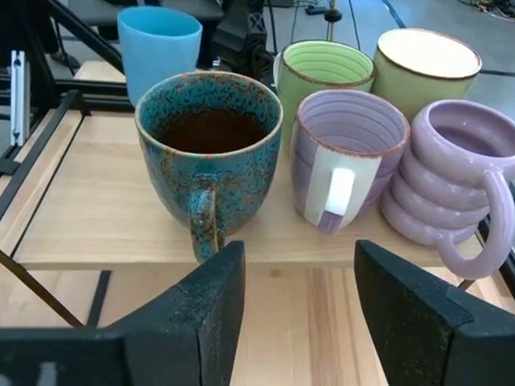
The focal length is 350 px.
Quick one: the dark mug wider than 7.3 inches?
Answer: No
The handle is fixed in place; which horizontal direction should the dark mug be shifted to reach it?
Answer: Right
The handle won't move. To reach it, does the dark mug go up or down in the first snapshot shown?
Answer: Down
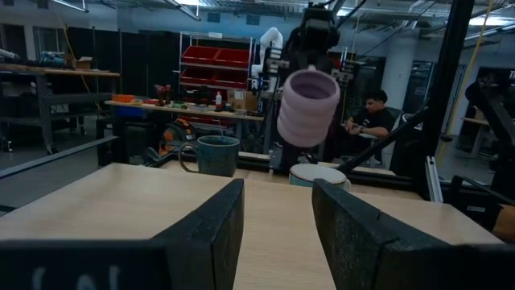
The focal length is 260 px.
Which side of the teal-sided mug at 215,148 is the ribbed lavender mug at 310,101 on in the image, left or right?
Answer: Right
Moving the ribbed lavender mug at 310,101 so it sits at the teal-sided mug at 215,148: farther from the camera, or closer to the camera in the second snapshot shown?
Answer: Farther
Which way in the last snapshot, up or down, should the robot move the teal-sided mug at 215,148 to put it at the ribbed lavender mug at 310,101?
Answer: Up
